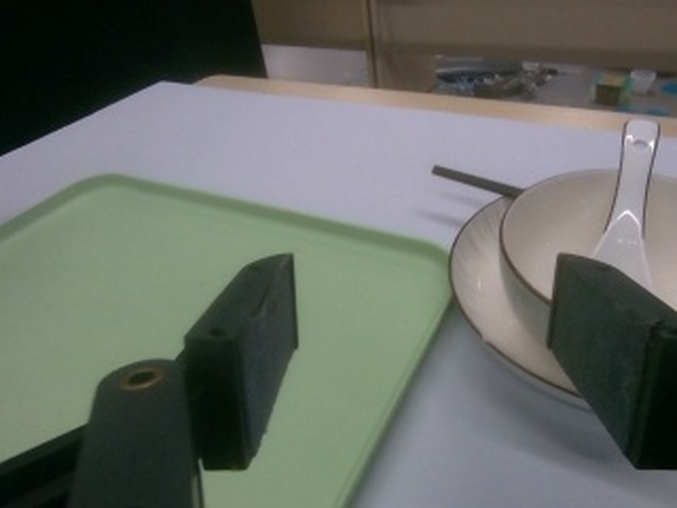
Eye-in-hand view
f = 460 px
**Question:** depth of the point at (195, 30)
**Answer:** Its depth is about 50.0 inches.

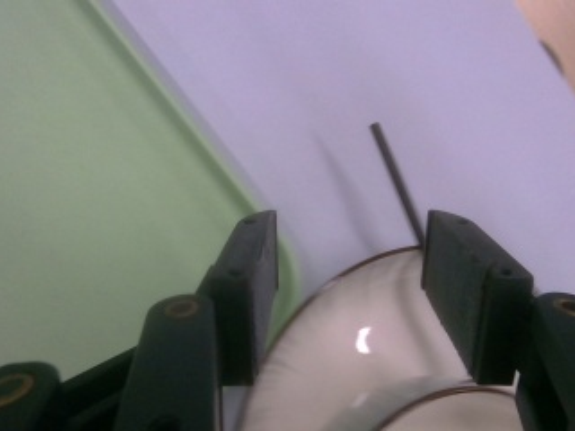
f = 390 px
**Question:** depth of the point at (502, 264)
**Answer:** Its depth is about 2.8 inches.

